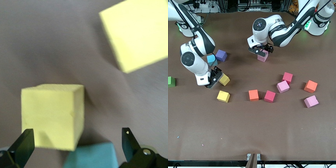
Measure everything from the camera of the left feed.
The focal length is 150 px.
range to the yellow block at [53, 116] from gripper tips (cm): 3
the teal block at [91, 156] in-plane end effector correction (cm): 1 to the right; 4 down
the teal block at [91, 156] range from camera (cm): 18
